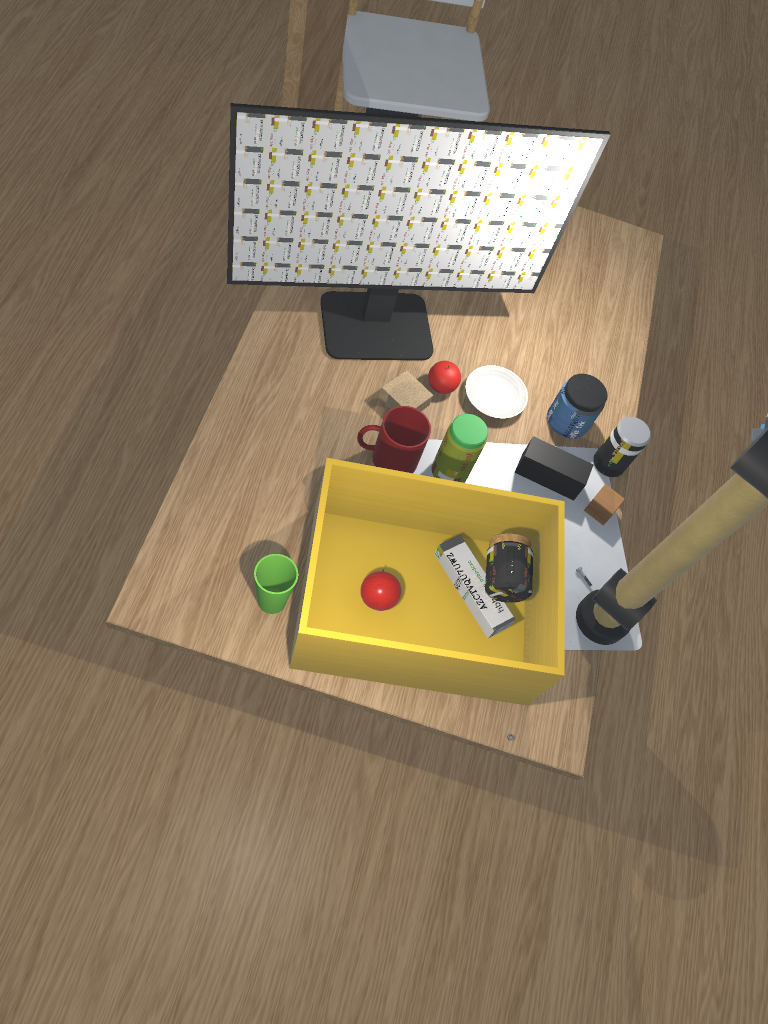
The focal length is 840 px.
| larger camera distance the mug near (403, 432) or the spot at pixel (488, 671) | mug near (403, 432) |
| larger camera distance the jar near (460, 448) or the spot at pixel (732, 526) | jar near (460, 448) |
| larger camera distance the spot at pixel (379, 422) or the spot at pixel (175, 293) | spot at pixel (175, 293) |
